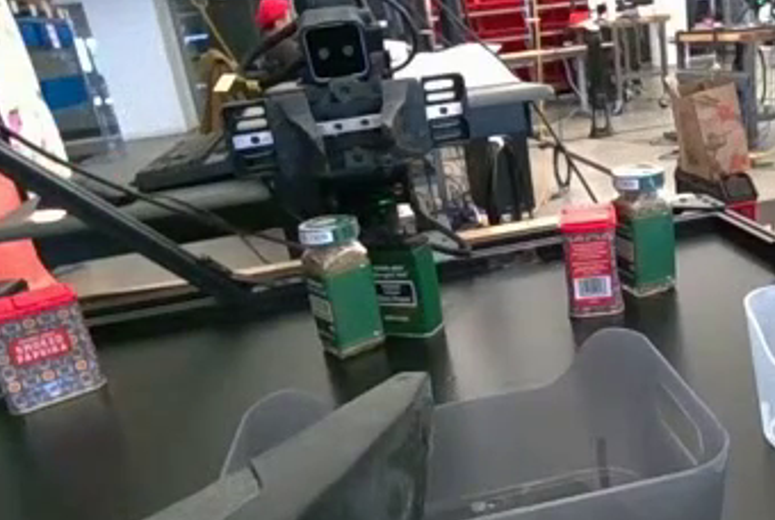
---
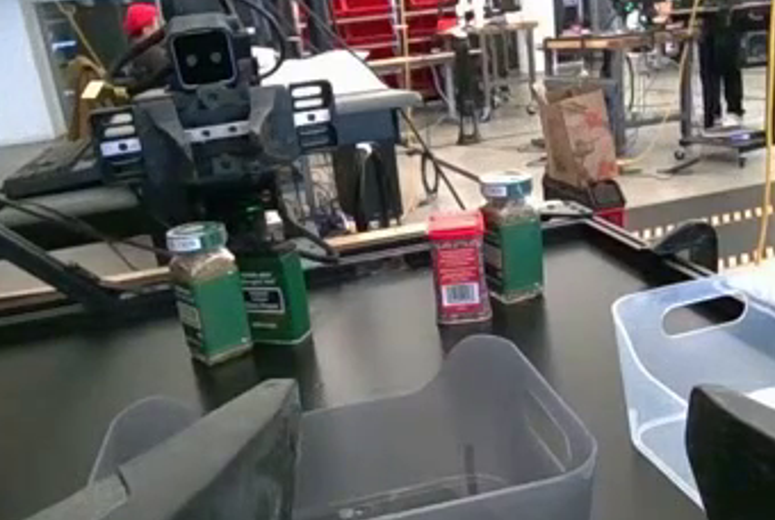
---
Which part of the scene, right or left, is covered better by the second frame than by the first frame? Right
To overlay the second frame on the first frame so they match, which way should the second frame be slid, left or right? Right
